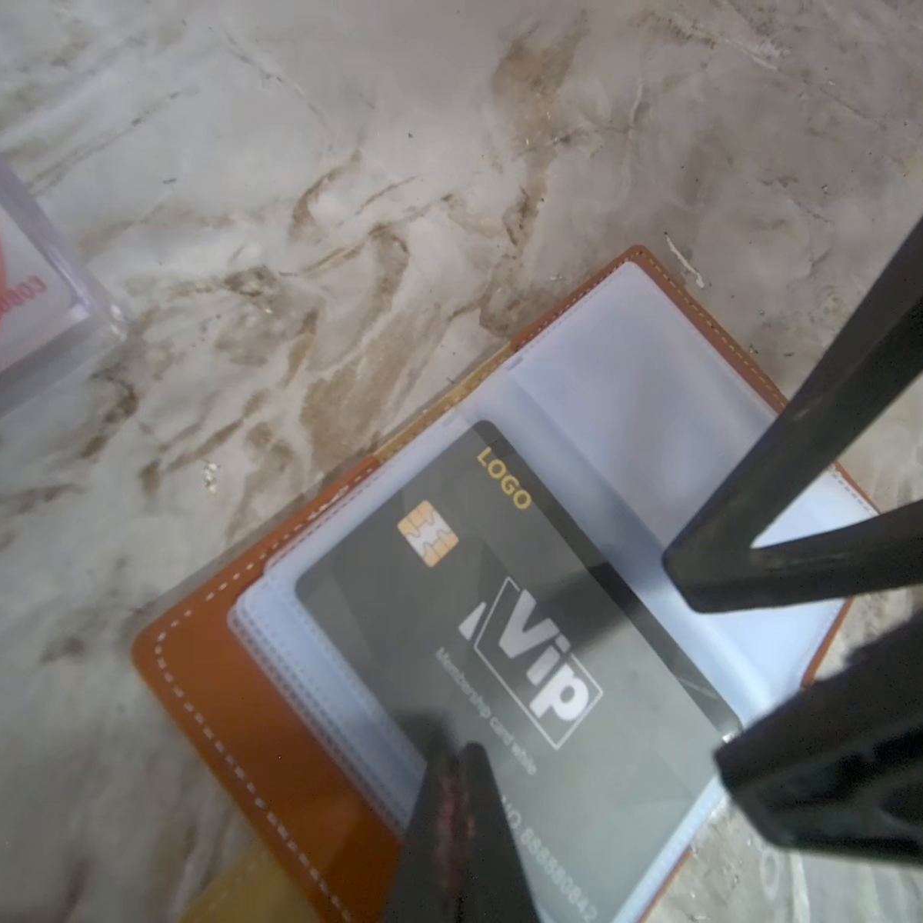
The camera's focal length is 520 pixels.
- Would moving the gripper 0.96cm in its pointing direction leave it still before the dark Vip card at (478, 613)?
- Yes.
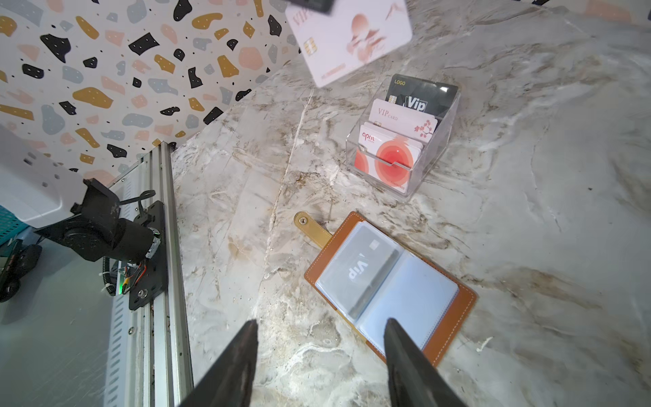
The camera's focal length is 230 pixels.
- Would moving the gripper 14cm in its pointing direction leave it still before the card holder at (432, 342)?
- No.
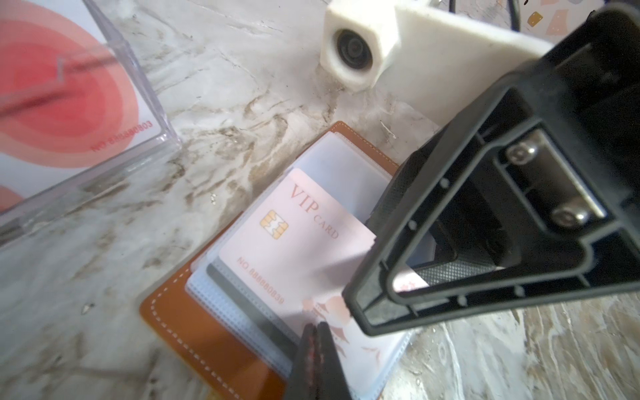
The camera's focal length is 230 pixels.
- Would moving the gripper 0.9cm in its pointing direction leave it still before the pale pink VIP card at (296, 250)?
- Yes.
